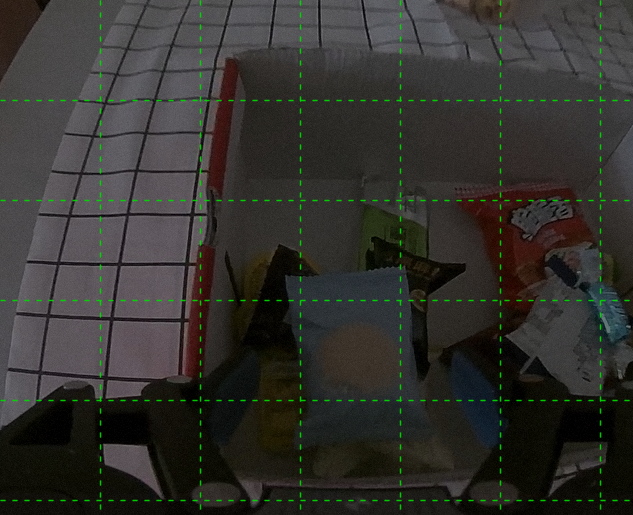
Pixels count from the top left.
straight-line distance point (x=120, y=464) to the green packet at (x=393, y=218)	22cm
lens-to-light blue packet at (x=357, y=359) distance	21cm
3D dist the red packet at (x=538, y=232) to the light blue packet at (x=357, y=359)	16cm
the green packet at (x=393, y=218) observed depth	30cm
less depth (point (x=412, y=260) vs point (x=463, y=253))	point (x=412, y=260)
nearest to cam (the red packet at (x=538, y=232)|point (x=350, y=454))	point (x=350, y=454)
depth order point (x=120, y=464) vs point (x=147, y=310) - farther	point (x=147, y=310)
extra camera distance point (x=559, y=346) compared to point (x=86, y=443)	13cm
